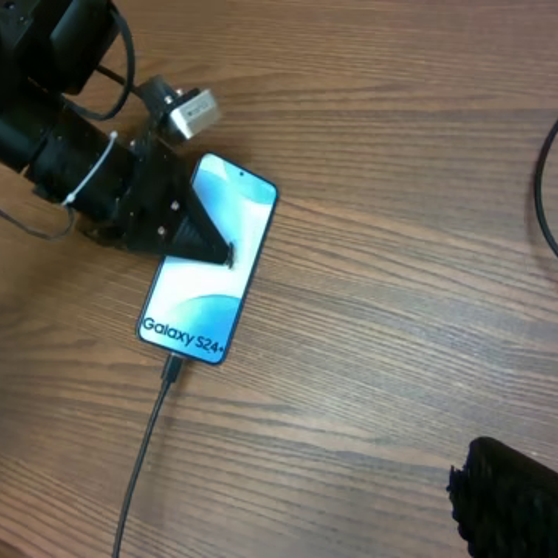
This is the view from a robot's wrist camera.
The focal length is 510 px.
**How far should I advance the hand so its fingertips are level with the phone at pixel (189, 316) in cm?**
28.6

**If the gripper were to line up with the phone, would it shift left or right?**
left

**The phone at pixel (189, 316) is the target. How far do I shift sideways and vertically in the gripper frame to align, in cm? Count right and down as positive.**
[-2.8, 12.8]

